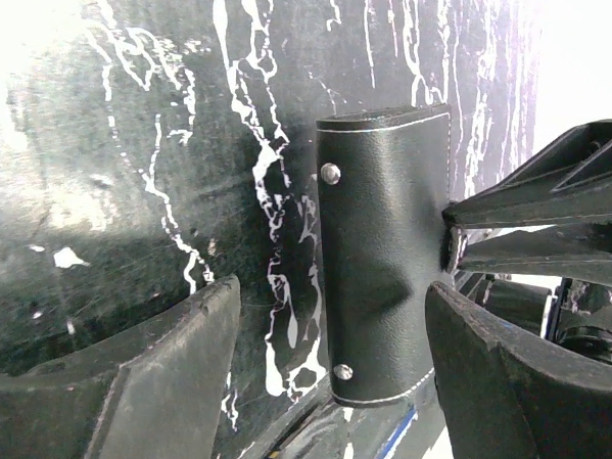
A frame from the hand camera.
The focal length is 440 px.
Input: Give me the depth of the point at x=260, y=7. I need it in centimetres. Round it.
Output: Somewhere near 15 centimetres.
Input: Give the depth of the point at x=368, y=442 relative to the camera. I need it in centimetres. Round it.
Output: About 27 centimetres.
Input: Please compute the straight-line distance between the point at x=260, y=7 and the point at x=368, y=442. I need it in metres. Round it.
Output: About 0.24 metres.
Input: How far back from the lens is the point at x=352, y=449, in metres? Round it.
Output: I'd say 0.25 metres.
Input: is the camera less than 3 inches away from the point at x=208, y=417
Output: No.
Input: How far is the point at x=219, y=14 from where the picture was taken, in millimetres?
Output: Maybe 137 millimetres.
